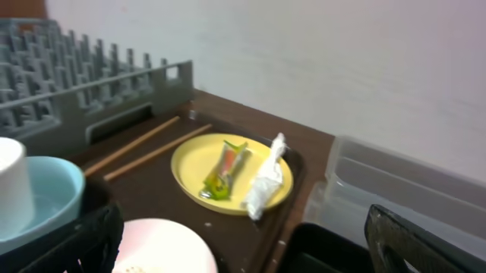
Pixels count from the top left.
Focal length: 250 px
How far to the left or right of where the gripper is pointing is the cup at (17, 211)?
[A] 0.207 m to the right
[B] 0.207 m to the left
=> [B]
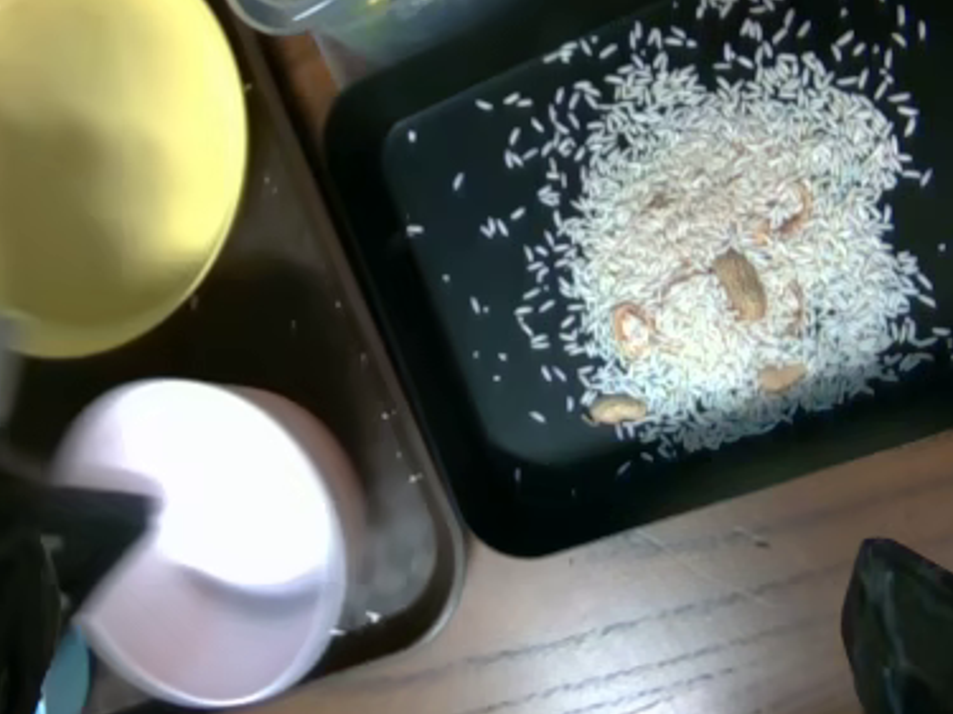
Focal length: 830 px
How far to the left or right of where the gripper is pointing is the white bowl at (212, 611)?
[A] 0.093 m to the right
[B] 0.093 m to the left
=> [B]
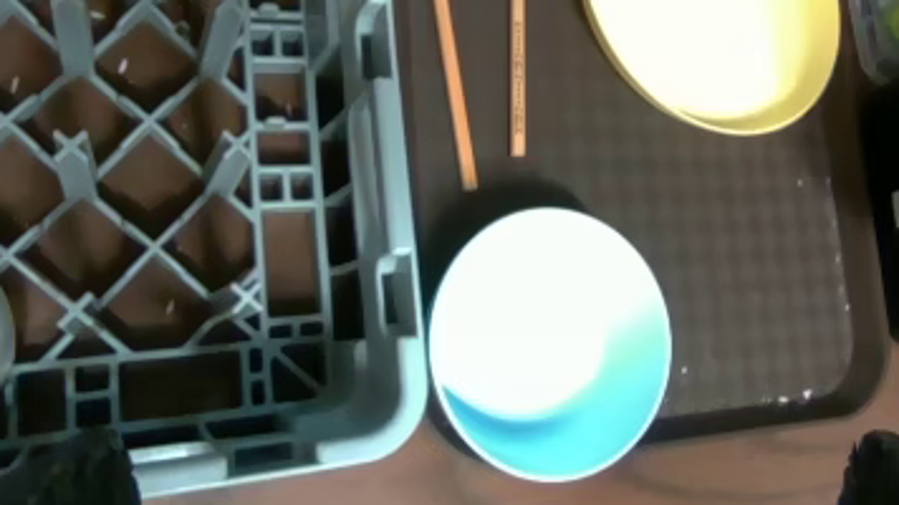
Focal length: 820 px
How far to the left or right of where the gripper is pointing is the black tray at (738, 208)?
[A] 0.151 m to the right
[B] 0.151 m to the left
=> [A]
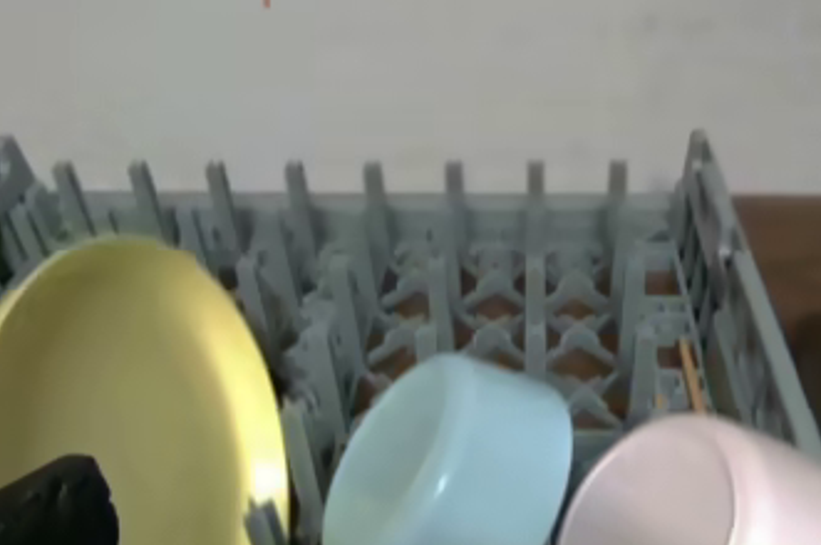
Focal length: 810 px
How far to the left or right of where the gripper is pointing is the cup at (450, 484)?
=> 0.010 m to the left
